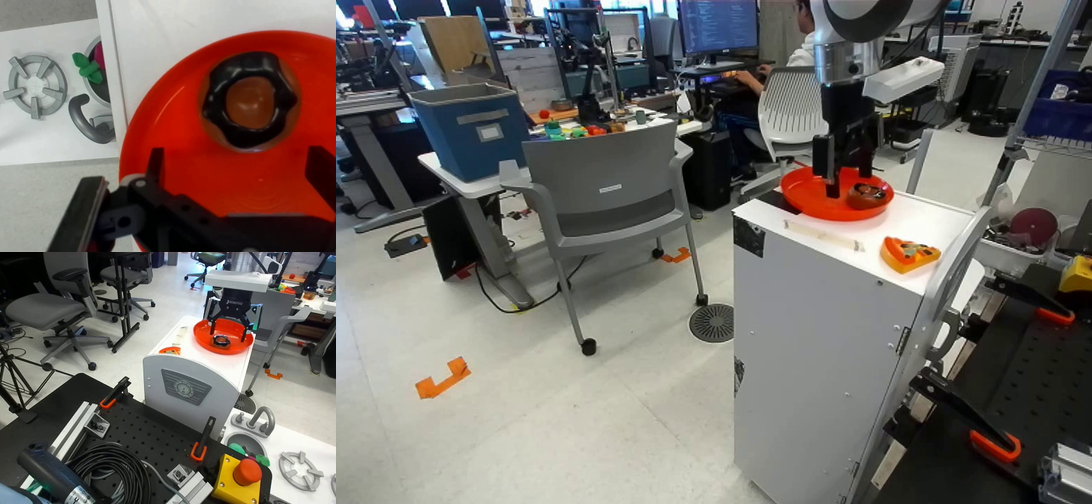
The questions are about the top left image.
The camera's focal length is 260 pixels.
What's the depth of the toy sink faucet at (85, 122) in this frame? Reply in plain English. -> The depth is 42.9cm.
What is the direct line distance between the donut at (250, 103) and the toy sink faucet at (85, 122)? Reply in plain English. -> The distance is about 34.8cm.
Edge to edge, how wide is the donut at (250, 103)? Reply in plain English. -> Best guess: 5.8cm.
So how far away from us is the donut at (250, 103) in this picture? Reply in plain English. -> The camera is 14.8cm from the donut at (250, 103).
